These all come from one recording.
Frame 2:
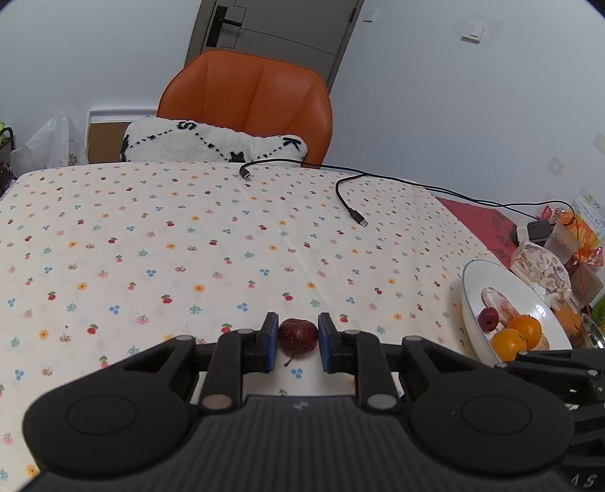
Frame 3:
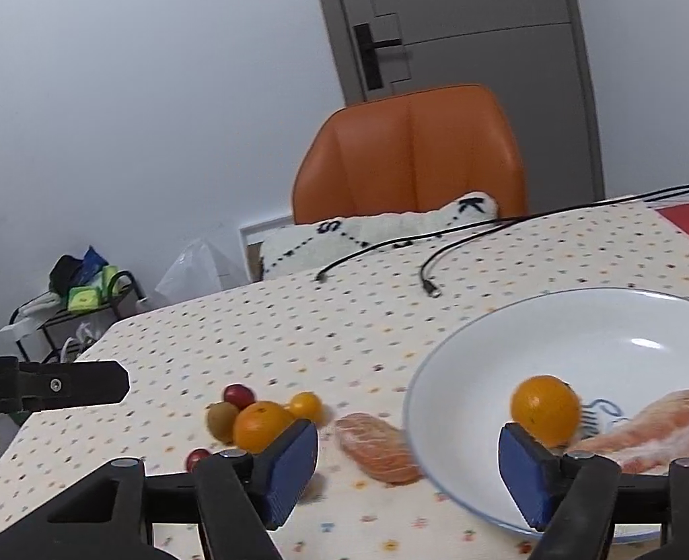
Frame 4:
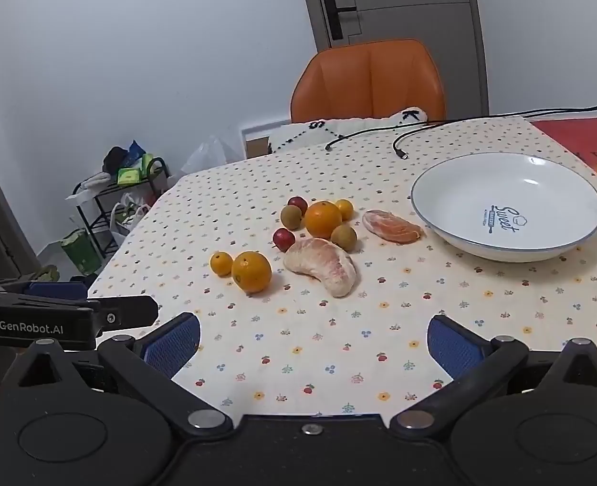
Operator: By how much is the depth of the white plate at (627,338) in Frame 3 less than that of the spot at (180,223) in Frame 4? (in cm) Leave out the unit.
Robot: 23.5
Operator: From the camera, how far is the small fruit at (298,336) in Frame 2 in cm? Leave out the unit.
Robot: 15.9
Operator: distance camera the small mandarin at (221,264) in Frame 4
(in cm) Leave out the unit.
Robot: 37.1
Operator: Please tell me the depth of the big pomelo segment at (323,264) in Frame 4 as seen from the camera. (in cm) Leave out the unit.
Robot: 33.0
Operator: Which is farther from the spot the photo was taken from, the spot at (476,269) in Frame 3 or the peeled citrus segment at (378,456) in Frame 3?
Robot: spot at (476,269) in Frame 3
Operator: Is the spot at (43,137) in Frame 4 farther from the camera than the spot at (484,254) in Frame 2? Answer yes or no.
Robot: yes
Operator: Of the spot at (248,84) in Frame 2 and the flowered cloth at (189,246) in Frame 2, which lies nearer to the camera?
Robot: flowered cloth at (189,246) in Frame 2
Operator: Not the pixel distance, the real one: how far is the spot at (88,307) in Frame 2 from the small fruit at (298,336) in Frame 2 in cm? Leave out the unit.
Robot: 13.9
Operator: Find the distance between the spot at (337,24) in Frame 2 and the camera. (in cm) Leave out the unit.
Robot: 124.5
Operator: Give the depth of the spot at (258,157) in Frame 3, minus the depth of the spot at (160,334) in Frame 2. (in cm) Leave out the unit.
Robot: 162.7
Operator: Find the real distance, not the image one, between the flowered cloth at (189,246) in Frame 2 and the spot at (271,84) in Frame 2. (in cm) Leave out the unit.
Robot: 66.7
